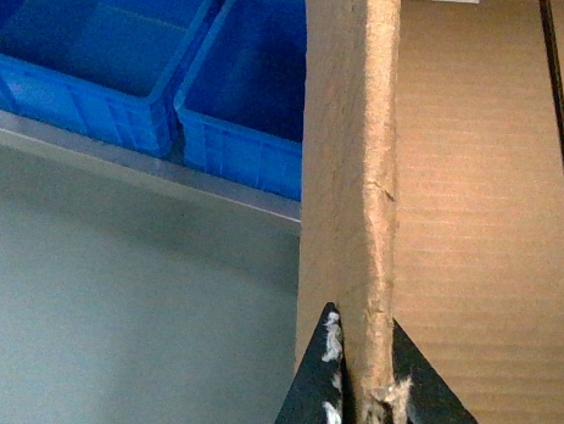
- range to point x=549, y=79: 12 inches
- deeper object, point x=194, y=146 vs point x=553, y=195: point x=194, y=146
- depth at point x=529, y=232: 10 inches
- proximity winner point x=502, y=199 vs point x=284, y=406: point x=284, y=406
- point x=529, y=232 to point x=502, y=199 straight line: 1 inch
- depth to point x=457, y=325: 10 inches
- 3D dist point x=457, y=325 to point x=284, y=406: 8 inches
